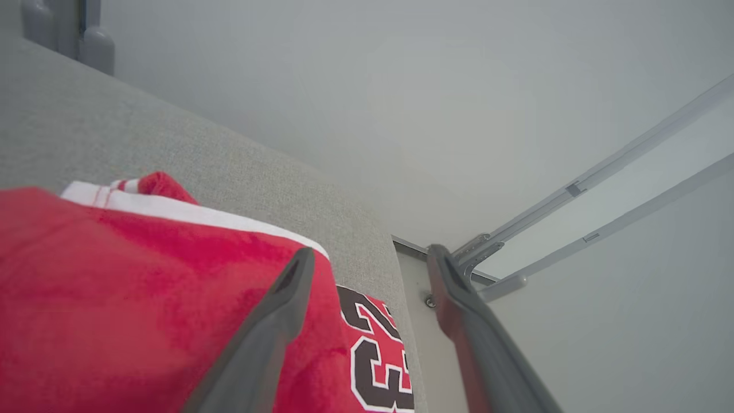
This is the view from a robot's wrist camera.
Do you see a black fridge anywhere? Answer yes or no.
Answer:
No.
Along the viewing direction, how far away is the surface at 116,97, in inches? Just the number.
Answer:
8.1
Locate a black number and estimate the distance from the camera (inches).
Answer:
375,356, 6.6 inches
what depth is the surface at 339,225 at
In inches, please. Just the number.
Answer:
10.5
